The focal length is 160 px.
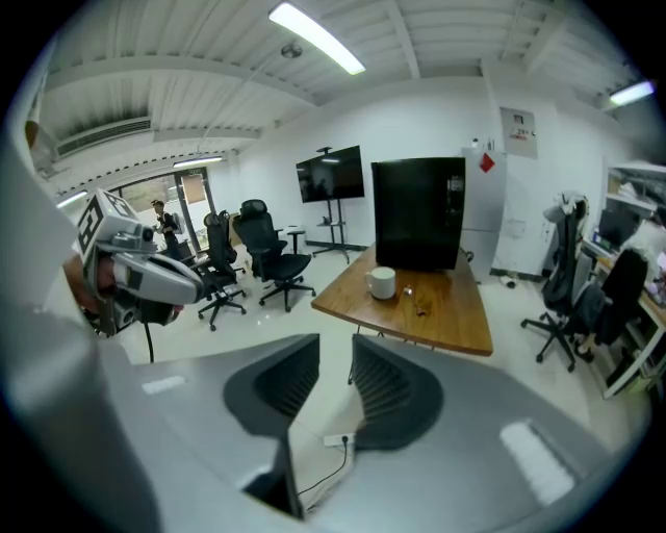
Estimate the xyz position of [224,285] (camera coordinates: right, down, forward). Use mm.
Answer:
(-1223, 266, 1533)

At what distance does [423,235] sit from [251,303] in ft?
6.418

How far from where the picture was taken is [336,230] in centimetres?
290.7

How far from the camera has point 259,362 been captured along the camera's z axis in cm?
5.6

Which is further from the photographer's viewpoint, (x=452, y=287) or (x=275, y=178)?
(x=275, y=178)

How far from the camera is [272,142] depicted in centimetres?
291.5

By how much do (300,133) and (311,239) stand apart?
219.3cm

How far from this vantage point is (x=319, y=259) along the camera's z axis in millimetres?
2739

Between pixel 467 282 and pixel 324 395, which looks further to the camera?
pixel 324 395

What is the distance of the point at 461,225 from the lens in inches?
20.01

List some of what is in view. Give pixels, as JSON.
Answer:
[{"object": "white power strip", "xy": [335, 440]}]

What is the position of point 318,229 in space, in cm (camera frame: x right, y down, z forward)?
(-30.8, -67.1, 318.9)

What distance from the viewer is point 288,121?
248.6 centimetres

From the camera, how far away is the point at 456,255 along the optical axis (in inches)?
22.08

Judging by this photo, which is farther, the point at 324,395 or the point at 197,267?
the point at 197,267

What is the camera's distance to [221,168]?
3.887 metres

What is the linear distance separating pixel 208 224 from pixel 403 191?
1.968 m

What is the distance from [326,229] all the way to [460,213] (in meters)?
2.707
